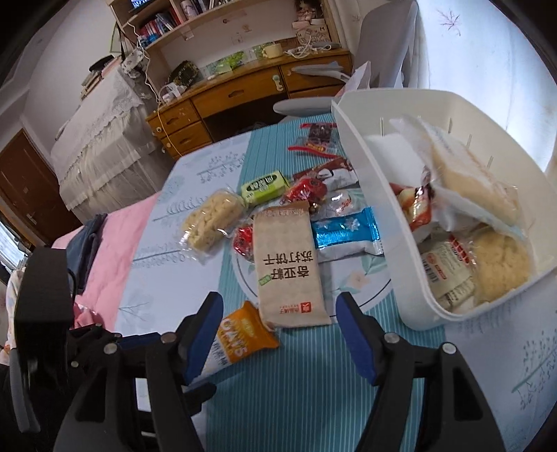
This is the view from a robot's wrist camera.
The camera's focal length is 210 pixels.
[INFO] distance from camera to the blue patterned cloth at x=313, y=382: 15.4cm
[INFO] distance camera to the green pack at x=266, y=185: 28.4cm
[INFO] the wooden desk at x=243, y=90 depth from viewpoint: 88.1cm
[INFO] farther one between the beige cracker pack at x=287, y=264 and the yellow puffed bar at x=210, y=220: the yellow puffed bar
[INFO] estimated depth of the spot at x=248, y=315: 18.8cm
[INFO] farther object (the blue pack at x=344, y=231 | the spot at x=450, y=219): the blue pack at x=344, y=231
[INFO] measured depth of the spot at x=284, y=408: 14.5cm
